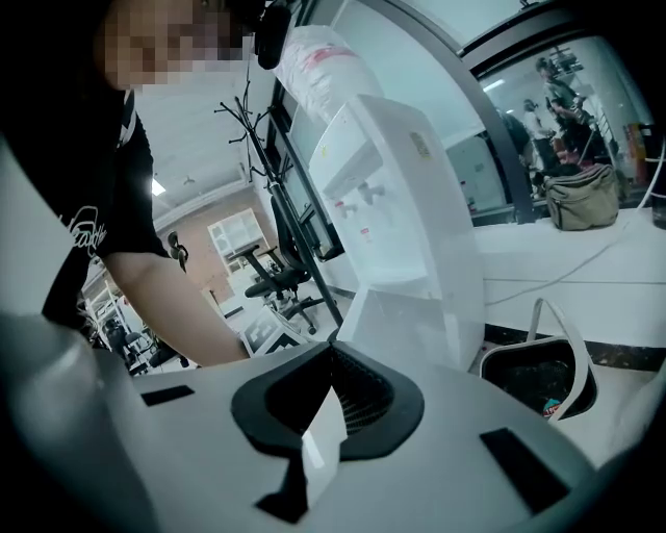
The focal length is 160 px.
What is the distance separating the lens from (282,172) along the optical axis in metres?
2.22

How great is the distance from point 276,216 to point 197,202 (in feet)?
9.87

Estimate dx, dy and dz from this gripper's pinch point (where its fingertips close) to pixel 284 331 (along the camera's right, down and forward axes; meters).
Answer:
(-0.057, 0.036, 0.089)

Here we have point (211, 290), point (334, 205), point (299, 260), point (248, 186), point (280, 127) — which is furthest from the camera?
point (248, 186)

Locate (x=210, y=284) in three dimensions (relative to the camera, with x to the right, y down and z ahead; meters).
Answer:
(-2.531, 0.404, 2.778)

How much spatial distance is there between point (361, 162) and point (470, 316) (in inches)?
19.56

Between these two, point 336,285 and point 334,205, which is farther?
point 336,285

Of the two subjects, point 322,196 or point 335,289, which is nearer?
point 322,196

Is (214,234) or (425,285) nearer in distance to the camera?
(425,285)

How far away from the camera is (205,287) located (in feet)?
8.96

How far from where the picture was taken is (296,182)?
2090 mm

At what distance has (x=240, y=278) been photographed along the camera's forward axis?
111.07 inches

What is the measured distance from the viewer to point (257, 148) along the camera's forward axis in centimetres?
68.8

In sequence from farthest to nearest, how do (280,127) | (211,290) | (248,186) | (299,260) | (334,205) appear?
1. (248,186)
2. (211,290)
3. (280,127)
4. (299,260)
5. (334,205)

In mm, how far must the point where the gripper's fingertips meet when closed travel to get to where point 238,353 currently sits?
181

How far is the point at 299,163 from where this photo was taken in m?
1.68

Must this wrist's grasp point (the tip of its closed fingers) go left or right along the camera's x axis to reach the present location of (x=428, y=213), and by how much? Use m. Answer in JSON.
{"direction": "right", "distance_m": 0.185}

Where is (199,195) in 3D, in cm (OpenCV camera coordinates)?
(-283.1, -149.3, 257.8)

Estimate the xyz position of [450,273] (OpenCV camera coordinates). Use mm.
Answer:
(249, 17, 287)

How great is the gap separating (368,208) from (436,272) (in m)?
0.22

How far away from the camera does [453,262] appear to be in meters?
0.29

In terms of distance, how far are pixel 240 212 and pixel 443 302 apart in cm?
374.5

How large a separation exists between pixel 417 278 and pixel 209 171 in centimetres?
383.2

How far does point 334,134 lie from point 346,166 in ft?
0.26

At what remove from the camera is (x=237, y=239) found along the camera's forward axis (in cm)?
299.7

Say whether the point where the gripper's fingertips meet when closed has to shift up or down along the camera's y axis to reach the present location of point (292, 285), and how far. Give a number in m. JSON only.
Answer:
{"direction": "down", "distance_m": 0.111}

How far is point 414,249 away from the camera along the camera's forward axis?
31.1 cm
